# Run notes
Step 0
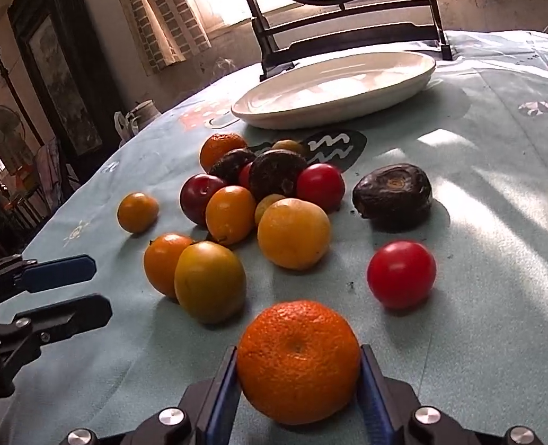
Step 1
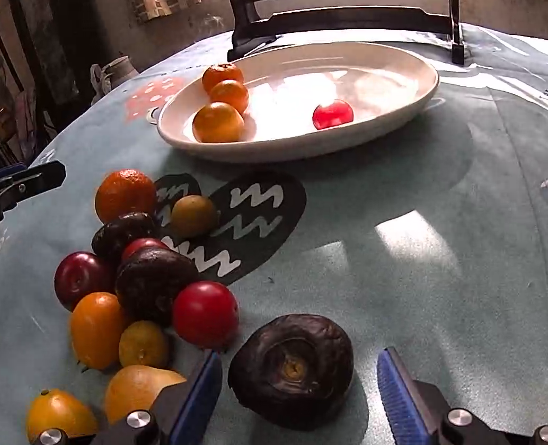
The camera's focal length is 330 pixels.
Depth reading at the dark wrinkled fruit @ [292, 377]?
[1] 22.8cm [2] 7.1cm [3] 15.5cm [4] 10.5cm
[4] 10.5cm
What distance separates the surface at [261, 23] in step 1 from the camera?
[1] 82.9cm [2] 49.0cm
[2] 49.0cm
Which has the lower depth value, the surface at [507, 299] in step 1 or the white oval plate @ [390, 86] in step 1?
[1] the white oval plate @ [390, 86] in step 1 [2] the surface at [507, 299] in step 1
[2] the surface at [507, 299] in step 1
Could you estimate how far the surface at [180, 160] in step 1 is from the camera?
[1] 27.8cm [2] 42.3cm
[1] 27.8cm
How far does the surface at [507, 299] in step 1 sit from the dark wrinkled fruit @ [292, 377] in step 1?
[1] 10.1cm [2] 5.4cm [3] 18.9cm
[1] 10.1cm
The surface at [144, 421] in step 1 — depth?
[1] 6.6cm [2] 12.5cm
[1] 6.6cm
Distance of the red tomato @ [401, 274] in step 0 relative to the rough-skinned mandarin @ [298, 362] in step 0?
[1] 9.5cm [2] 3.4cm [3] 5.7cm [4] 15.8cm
[3] 5.7cm
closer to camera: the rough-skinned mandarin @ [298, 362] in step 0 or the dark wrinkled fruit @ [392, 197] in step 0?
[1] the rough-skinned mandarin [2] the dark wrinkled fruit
[1] the rough-skinned mandarin
